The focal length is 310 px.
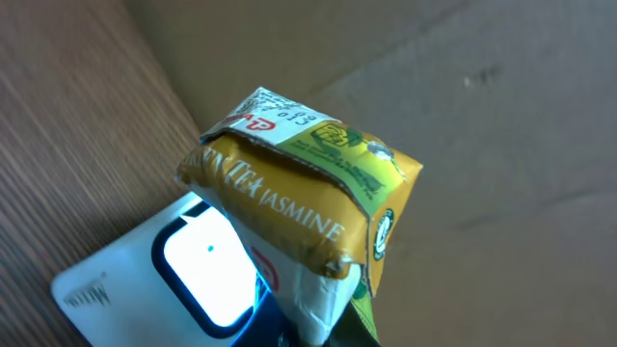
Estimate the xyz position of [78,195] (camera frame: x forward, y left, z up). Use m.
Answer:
(0.201, 0.147, -0.015)

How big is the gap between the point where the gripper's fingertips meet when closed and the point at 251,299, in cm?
10.7

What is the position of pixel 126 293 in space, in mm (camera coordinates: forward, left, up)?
(155, 89, -61)

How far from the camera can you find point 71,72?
0.227 meters

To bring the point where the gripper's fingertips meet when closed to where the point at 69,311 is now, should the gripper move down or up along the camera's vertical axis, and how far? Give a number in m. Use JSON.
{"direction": "down", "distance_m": 0.042}

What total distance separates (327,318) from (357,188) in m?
0.026

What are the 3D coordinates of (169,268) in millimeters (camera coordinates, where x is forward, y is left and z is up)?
(162, 71, -50)

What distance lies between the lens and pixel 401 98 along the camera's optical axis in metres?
0.230

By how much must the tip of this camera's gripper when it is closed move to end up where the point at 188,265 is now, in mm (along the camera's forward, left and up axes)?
(74, 63, -16)

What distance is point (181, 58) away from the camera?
296 millimetres

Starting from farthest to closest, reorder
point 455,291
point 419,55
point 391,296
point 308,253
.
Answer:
point 391,296, point 455,291, point 419,55, point 308,253

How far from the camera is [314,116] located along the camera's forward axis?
0.269 feet

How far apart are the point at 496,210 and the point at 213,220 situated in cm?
20.1

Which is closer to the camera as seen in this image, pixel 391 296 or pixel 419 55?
pixel 419 55

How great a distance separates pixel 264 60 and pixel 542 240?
25.4cm

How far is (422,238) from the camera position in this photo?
0.262m

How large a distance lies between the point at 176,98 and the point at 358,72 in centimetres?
17.3

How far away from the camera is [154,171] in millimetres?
249

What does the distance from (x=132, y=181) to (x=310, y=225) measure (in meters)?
0.215

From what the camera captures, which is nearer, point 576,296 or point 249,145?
point 249,145

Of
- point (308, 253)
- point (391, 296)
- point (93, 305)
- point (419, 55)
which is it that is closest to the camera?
point (308, 253)

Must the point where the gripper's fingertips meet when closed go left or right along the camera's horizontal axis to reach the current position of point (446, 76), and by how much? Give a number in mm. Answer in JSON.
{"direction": "right", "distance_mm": 97}

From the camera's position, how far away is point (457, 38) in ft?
0.664

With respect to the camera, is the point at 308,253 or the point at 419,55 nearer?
the point at 308,253

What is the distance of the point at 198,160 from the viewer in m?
0.078

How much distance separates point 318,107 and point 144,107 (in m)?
0.148

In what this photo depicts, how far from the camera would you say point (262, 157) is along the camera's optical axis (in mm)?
72
